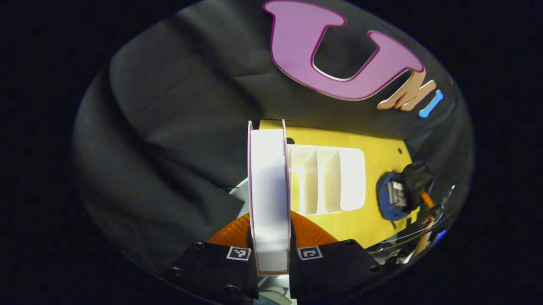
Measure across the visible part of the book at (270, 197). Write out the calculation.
Physical size: about 3.5 cm
Endpoints: (248, 198), (289, 197)
Size in the image = sqrt((289 - 248)^2 + (198 - 197)^2) = 41 px
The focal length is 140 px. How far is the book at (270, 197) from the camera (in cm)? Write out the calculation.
Depth = focal length * physical size / size in the image = 140 * 3.5 / 41 = 12.0 cm
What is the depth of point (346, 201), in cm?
36.6
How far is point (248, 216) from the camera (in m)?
0.126
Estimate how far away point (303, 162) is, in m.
0.500
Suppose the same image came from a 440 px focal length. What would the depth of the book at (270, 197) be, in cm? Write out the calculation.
Depth = focal length * physical size / size in the image = 440 * 3.5 / 41 = 37.6 cm
